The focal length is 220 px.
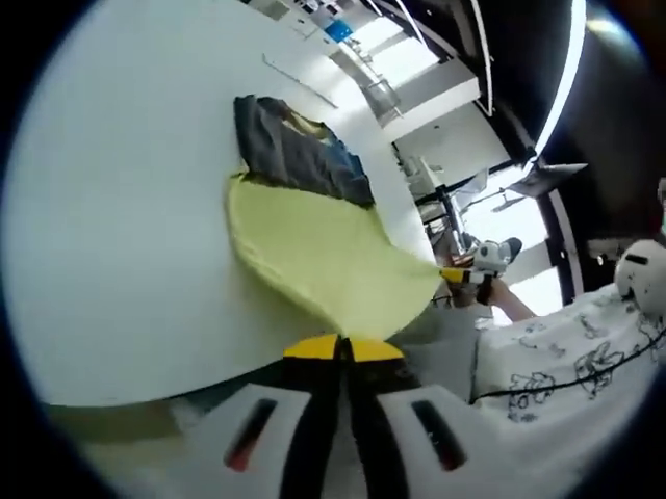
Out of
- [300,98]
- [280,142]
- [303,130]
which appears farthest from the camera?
[300,98]

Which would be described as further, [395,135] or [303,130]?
[395,135]

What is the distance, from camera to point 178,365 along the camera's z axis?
0.115 metres

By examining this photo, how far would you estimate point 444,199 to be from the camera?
1007mm

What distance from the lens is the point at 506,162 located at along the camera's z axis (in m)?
0.832

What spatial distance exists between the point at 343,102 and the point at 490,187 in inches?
184.42

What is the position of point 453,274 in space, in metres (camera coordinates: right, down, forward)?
(0.237, 0.066, 0.419)

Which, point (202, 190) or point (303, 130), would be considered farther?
point (303, 130)

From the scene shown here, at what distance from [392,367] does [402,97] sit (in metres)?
4.873

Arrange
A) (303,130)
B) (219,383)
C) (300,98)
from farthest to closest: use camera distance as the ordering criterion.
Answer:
(300,98) → (303,130) → (219,383)

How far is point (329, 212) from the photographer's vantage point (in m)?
0.342

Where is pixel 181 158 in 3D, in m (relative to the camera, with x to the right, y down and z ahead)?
(-0.170, -0.091, 0.174)

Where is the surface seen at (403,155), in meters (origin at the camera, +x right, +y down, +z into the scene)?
(1.501, -2.149, 4.876)

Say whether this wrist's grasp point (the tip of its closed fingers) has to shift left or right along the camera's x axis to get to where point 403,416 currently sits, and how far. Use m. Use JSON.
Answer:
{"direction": "right", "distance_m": 0.021}

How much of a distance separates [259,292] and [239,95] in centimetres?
31.3

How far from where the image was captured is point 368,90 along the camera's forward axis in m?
2.556

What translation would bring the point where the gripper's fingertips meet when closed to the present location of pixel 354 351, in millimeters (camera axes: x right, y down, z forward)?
(9, 1, -29)

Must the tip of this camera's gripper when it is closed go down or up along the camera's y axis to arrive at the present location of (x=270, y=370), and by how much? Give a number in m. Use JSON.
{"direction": "down", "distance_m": 0.072}

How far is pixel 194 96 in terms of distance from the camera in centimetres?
19.7

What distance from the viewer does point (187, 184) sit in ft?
0.576

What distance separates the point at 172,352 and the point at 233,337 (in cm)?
6.1

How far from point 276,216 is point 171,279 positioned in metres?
0.146

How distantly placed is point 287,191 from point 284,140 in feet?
0.341

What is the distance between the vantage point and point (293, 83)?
17.03 inches

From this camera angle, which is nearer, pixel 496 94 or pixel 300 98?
pixel 300 98

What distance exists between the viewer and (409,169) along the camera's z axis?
10.194ft

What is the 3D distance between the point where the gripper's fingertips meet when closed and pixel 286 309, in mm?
118
